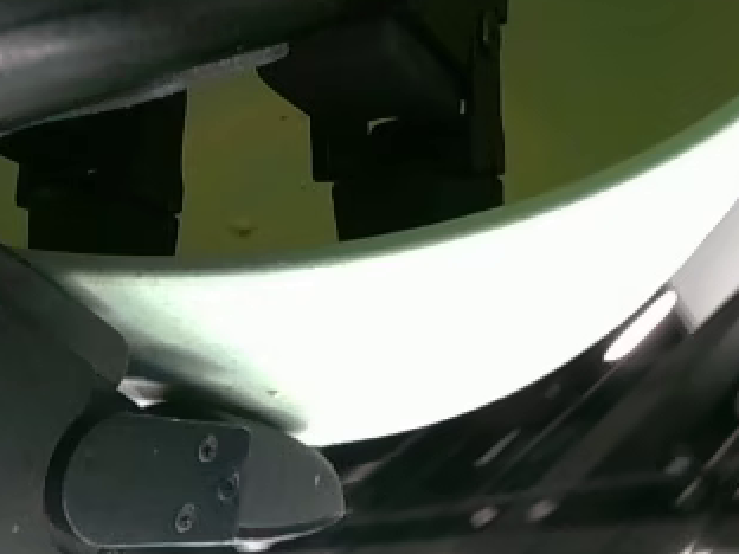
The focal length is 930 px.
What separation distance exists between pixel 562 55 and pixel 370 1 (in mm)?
137

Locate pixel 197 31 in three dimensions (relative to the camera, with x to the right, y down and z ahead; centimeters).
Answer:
(-1.4, -2.0, 7.7)

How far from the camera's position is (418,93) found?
0.419 ft

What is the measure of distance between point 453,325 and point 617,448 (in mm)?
5299

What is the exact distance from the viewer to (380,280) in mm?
127

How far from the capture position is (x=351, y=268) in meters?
0.126

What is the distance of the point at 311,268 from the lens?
0.126 metres

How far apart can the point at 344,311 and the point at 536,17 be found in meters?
0.144

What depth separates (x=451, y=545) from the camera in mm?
5235

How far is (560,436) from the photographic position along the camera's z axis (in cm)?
566.4

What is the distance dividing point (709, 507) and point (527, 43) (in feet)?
14.439

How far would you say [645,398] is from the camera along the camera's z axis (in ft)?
17.933

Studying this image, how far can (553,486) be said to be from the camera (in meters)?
5.178

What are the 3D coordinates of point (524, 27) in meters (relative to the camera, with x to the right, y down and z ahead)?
(0.041, -0.067, 0.247)

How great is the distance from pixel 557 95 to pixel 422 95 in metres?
0.120

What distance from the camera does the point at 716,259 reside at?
122.4 cm

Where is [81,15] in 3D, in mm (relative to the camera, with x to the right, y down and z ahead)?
(-21, -19, 68)
